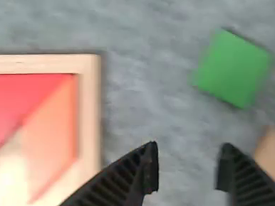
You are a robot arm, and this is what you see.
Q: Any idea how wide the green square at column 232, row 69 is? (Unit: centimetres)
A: 3.8 centimetres
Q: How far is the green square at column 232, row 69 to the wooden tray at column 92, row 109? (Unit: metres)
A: 0.083 metres
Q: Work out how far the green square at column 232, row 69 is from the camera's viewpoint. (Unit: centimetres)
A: 18.7 centimetres
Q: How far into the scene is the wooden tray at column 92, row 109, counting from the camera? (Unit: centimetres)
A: 18.0 centimetres
